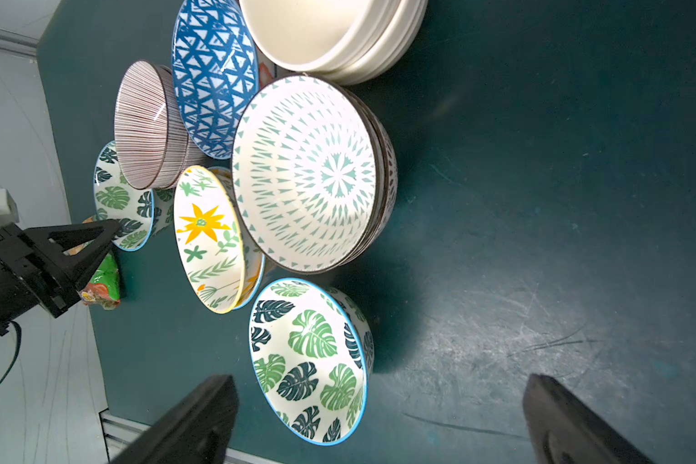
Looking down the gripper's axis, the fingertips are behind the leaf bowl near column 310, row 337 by 142mm.
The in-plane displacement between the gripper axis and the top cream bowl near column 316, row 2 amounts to 40mm to the left and 121mm up.
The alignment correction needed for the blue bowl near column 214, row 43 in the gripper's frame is 141mm to the left and 99mm up.
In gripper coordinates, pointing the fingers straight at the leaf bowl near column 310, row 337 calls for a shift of 54mm to the left and 123mm down.
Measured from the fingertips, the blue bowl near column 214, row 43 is 300mm away.
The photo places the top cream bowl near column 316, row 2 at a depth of 218mm.
